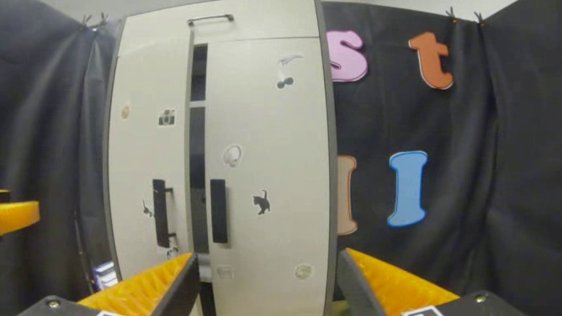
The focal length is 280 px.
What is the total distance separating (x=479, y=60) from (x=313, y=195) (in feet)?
3.560

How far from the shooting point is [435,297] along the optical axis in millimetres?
89

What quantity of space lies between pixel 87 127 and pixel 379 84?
45.94 inches

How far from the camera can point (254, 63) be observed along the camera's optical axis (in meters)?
0.550

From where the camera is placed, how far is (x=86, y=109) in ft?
2.903

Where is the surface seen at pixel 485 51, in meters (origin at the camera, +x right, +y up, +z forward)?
(0.969, 0.537, 0.893)

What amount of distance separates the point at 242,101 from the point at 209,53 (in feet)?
0.524

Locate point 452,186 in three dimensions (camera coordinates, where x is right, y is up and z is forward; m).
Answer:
(0.675, -0.138, 0.906)

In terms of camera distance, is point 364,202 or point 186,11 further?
point 364,202

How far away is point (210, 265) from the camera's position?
524 mm

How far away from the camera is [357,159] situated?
0.908 m

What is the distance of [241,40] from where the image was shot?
0.560 m

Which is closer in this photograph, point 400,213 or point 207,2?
point 207,2

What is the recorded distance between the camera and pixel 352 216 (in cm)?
90.9

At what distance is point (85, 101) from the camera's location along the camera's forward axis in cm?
89.0

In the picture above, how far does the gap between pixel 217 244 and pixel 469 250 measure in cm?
106.9

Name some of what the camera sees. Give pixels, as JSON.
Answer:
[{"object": "booth wall", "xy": [525, 171]}]
